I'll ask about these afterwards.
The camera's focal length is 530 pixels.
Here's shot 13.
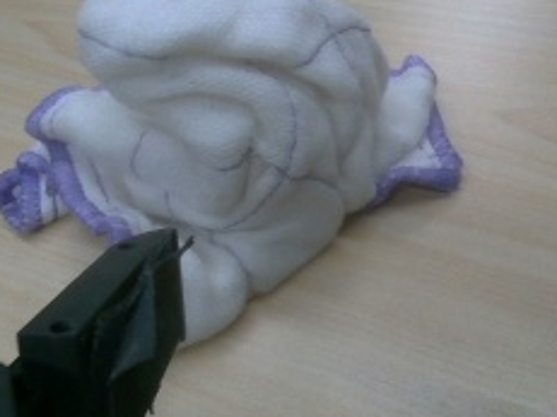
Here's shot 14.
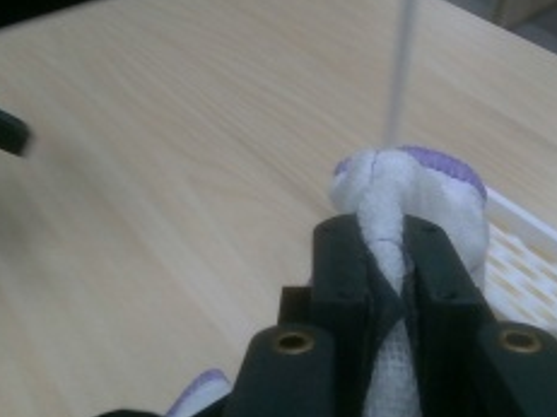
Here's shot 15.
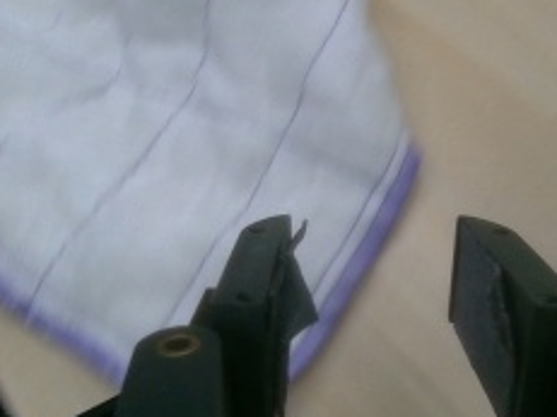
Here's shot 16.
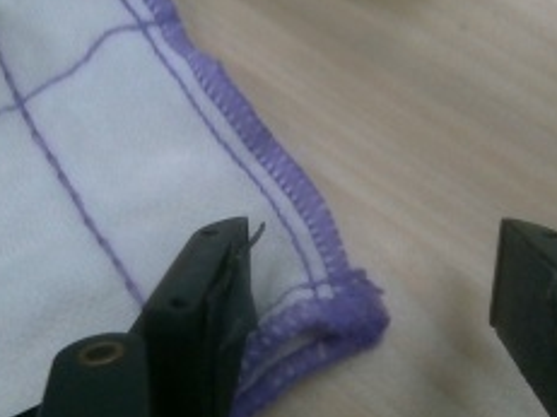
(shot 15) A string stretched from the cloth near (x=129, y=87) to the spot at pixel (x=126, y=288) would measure 8.3 centimetres.
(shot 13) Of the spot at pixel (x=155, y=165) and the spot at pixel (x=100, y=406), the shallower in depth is the spot at pixel (x=100, y=406).
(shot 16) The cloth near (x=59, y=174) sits 10.5 centimetres from the camera.
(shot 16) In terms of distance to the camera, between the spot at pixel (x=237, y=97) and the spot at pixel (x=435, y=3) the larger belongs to the spot at pixel (x=435, y=3).
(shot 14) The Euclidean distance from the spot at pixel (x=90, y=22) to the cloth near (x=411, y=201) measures 48.4 centimetres.
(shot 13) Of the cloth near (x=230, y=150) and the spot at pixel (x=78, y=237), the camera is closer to the cloth near (x=230, y=150).
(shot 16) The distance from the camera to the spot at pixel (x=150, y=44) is 12.0 centimetres.
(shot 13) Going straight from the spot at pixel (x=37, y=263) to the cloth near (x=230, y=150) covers 8.7 centimetres.
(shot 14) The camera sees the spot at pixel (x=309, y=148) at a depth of 39.2 centimetres.
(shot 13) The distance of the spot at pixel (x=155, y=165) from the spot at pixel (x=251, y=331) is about 5.3 centimetres.
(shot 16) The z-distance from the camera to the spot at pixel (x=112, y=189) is 10.3 centimetres.
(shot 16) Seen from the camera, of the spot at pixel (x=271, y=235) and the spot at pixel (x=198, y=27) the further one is the spot at pixel (x=198, y=27).
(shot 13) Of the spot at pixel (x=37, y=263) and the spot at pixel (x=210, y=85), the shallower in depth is the spot at pixel (x=210, y=85).
